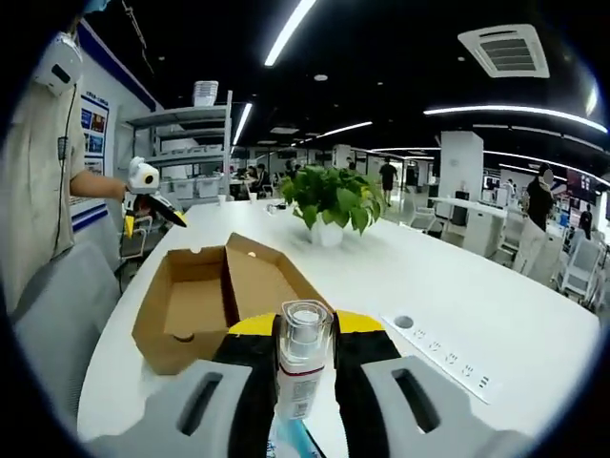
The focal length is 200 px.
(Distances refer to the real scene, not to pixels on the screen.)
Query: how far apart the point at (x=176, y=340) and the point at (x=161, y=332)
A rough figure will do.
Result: Close to 13cm.
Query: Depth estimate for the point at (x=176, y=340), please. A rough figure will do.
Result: Close to 17cm.
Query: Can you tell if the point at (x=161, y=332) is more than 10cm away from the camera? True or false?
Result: True
